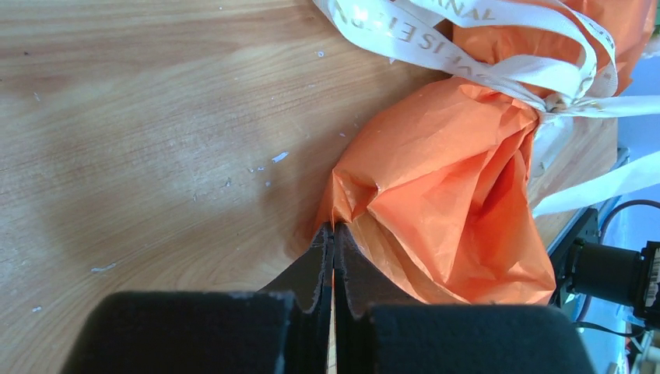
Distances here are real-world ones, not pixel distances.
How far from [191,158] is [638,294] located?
0.440m

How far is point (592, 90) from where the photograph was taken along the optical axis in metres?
0.172

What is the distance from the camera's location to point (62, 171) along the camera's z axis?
105 millimetres

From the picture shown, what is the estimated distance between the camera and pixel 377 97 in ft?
0.615

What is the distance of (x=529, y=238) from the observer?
0.530 feet

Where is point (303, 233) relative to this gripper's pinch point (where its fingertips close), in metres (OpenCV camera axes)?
(-0.014, 0.004, 0.016)

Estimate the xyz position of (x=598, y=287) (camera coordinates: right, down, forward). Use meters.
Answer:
(0.295, 0.110, 0.373)

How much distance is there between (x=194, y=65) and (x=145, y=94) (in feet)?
0.069

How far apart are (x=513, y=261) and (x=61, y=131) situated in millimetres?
187

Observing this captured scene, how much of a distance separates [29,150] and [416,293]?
147 mm

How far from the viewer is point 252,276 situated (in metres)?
0.150

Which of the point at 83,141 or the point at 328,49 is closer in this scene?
the point at 83,141

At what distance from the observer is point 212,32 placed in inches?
5.08

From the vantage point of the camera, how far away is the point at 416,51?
18.3cm

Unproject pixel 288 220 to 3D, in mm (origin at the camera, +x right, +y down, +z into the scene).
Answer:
(-23, 14, 159)

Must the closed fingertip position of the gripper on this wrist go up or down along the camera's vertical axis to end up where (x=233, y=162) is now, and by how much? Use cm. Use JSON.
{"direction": "up", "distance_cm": 2.9}

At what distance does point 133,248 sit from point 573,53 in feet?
0.695

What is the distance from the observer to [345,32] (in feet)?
0.536

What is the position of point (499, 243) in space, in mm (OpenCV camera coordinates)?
(81, 27, 167)

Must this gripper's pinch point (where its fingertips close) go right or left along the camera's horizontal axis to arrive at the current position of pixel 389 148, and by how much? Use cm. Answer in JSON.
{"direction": "right", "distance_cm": 2.3}

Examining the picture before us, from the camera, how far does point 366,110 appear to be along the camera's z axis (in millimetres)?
183

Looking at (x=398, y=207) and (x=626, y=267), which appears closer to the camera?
(x=398, y=207)

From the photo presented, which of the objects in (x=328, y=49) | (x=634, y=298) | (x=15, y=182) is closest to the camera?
(x=15, y=182)

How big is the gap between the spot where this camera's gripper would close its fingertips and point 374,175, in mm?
34

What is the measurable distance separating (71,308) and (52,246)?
0.022 m

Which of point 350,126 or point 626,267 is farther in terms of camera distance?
point 626,267

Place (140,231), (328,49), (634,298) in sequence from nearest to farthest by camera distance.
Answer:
1. (140,231)
2. (328,49)
3. (634,298)
